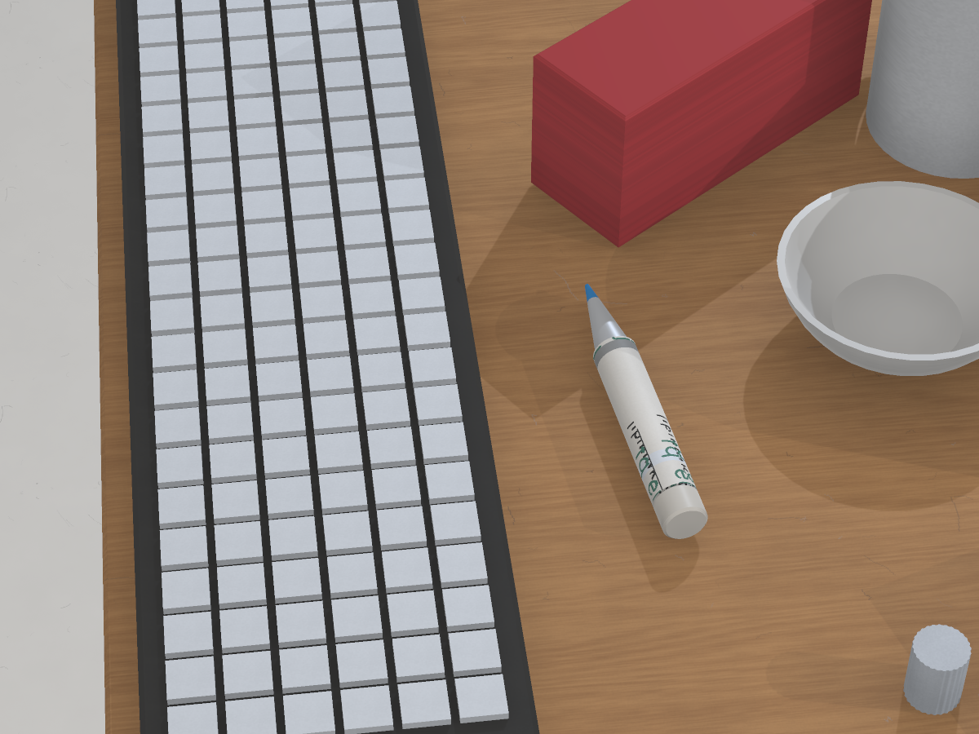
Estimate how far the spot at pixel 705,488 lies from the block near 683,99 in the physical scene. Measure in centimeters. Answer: 15.8 cm
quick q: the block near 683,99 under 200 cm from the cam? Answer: Yep
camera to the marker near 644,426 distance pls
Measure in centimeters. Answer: 91.1 cm
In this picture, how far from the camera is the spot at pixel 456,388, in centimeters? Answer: 92.2 cm
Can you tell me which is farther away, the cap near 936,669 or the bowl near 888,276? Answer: The bowl
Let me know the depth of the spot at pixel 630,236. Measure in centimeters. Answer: 99.9 cm
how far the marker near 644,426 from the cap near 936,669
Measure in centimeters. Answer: 14.7 cm
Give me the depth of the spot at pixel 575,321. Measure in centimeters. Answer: 97.0 cm
